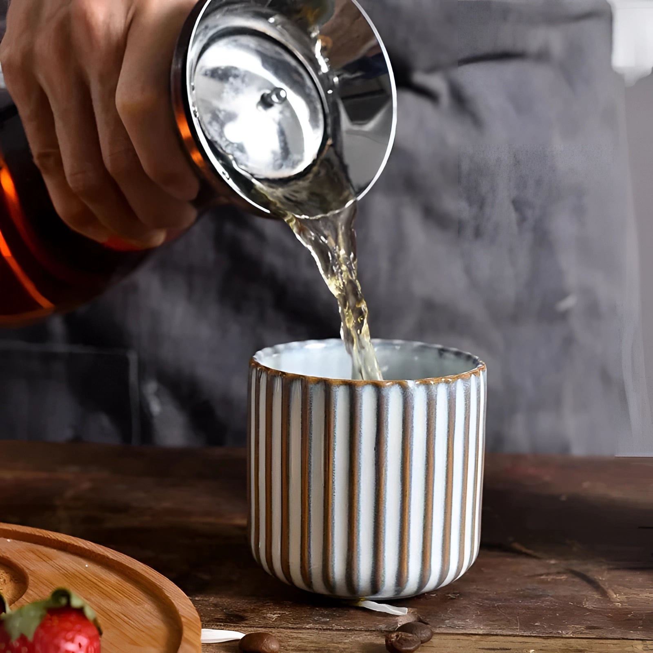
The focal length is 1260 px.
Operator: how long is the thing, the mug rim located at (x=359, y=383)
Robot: roughly 8.1 centimetres
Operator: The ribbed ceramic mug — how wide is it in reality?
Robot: roughly 7.7 centimetres
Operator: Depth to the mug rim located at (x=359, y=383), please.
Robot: roughly 41.1 centimetres
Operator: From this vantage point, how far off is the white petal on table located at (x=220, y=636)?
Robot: roughly 40.4 centimetres
